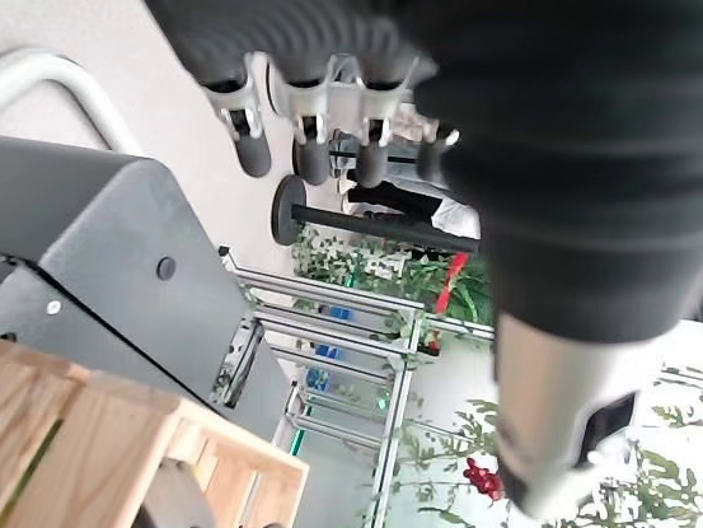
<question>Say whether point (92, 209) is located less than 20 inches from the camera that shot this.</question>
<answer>Yes</answer>
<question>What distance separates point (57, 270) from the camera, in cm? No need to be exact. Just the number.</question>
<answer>28</answer>
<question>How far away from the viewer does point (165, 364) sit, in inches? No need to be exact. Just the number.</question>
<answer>16</answer>
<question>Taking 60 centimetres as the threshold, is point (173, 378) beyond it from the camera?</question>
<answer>No</answer>
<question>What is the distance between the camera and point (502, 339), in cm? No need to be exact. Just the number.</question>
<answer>8</answer>
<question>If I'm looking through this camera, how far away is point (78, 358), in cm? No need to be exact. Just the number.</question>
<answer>31</answer>
